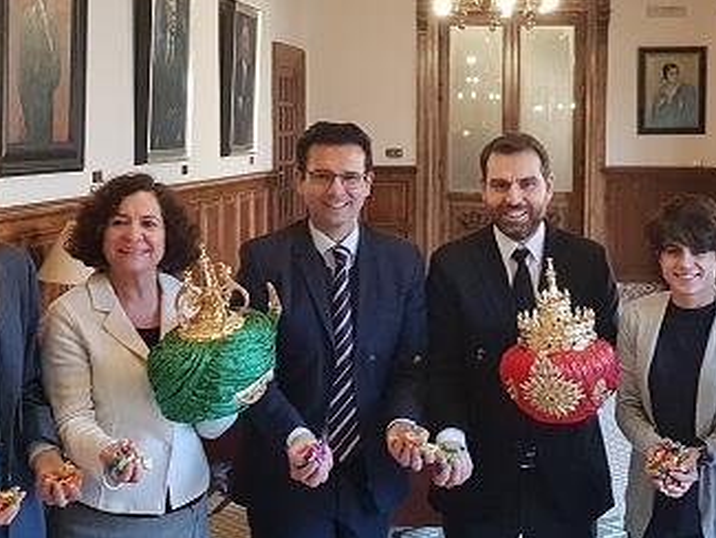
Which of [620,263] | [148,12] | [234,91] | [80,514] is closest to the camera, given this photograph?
[80,514]

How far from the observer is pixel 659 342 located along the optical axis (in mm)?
3299

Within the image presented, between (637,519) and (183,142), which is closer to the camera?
(637,519)

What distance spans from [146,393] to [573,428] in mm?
1035

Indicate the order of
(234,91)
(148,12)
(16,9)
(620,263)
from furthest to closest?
1. (620,263)
2. (234,91)
3. (148,12)
4. (16,9)

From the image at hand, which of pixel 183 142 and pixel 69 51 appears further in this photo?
pixel 183 142

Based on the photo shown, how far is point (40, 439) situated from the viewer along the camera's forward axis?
2.96 m

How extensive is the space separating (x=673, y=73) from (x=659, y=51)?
0.29m

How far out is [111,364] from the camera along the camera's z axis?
298 centimetres

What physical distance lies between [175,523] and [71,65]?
16.8ft

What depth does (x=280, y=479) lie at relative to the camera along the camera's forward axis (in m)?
3.25

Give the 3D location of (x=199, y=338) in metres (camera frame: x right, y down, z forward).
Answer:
(-0.33, 0.14, 2.82)

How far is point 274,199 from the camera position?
44.5 feet

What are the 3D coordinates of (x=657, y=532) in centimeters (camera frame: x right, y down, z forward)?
(74, 65, 331)

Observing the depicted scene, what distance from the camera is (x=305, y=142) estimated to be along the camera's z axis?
327 cm

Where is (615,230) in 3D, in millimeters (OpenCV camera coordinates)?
(2966, -442, 15619)

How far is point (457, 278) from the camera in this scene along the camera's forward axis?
3339 mm

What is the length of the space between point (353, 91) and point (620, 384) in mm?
12532

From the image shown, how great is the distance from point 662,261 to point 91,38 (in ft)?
18.6

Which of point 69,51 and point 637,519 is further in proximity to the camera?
point 69,51

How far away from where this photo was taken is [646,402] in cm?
334

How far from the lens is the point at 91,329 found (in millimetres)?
2989

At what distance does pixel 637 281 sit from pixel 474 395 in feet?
40.4
